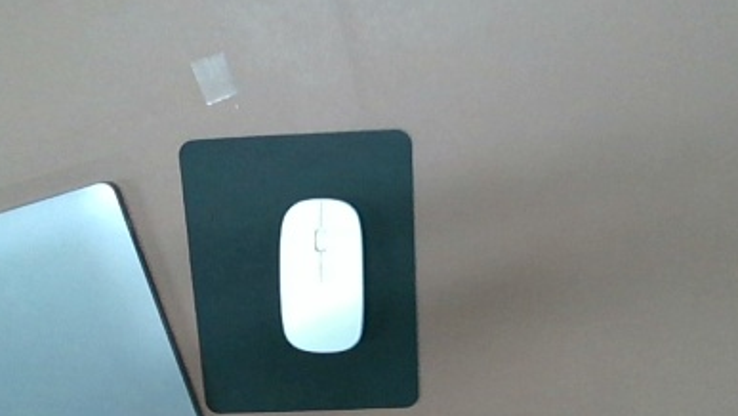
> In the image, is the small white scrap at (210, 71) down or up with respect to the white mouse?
Up.
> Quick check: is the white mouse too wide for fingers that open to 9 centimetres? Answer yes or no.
No.
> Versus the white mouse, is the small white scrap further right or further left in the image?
Left.
